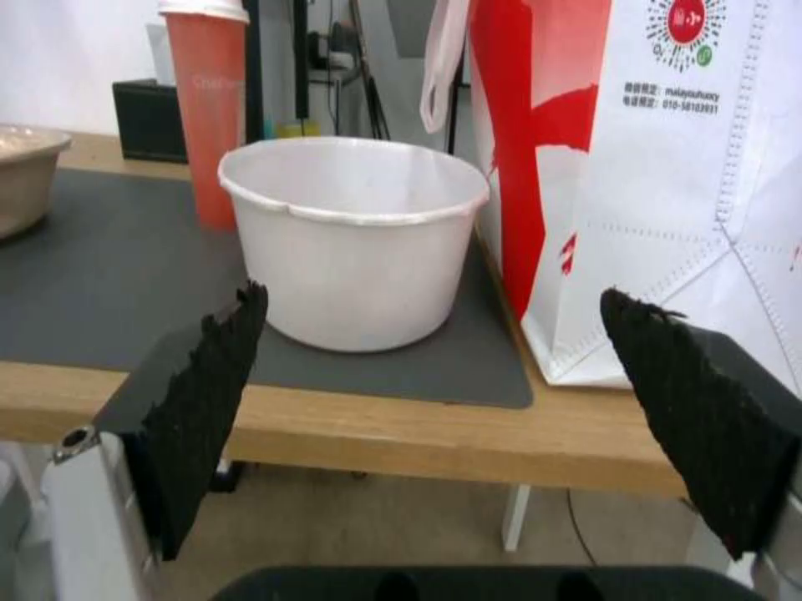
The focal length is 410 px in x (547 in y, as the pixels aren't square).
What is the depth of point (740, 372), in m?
0.082
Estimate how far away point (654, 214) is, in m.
0.265
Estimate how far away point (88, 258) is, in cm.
42.0
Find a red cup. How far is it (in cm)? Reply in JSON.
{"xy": [207, 44], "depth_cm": 41.9}
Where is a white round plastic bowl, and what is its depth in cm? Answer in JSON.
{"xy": [355, 226], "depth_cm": 26.5}
